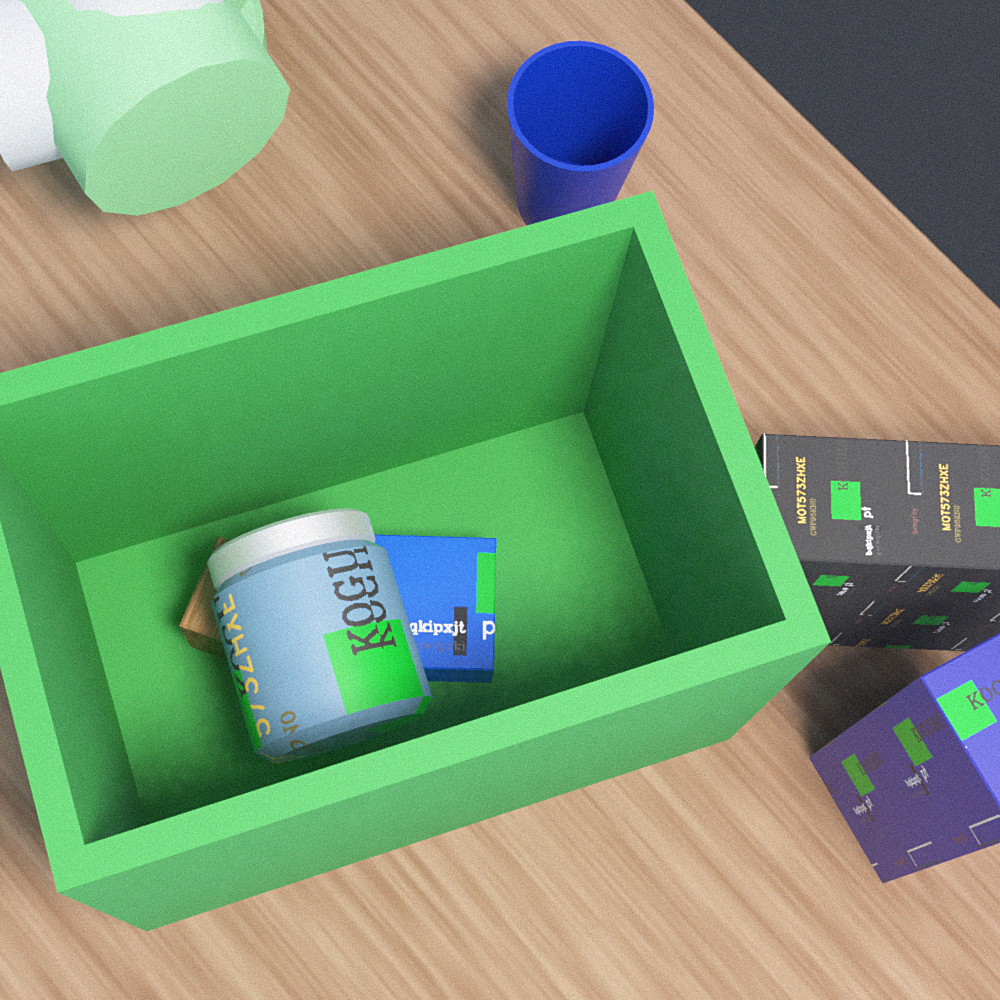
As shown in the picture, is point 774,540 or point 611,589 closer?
point 774,540

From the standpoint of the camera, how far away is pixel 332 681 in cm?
73.9

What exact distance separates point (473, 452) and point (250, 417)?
0.552ft

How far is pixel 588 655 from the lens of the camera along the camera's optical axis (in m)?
0.88

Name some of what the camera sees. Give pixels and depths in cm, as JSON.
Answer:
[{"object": "cup", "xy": [575, 126], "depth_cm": 92.9}]

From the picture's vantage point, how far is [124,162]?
796 mm

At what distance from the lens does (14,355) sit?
912mm

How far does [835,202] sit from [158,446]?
41.7 cm

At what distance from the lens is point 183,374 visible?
0.70 meters

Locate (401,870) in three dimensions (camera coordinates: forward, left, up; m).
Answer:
(0.842, 0.048, -0.180)

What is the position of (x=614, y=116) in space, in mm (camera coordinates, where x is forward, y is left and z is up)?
(905, -60, 201)

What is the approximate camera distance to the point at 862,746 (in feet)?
2.57

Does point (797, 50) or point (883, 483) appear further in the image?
point (797, 50)

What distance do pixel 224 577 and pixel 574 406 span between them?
22.6cm

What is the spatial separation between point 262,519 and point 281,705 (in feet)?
0.55

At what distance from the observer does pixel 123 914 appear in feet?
2.42

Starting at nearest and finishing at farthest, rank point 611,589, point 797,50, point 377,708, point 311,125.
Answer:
point 377,708, point 611,589, point 311,125, point 797,50

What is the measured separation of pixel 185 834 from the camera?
0.63 metres
